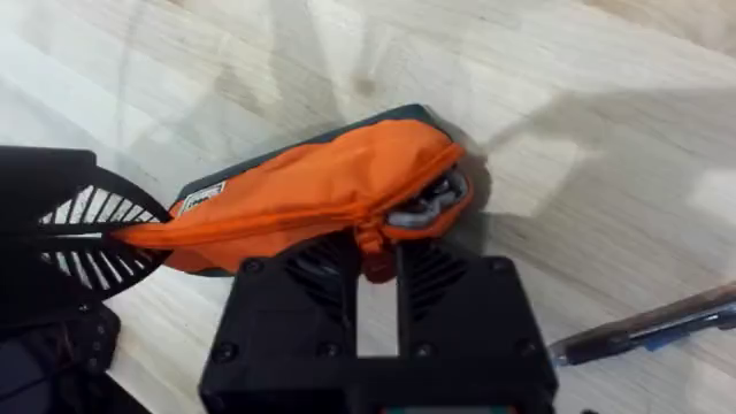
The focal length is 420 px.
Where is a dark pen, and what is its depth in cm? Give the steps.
Position in the image: (644, 328)
Opposite edges: (641, 313), (653, 350)
Apparent size = sqrt((653 - 641)^2 + (350 - 313)^2) = 39 px
Real size ≈ 2.0 cm
Depth = focal length * real size / apparent size = 420 * 2.0 / 39 = 21.5 cm
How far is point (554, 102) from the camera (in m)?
0.23
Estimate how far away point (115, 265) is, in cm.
23.1
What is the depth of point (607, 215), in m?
0.23
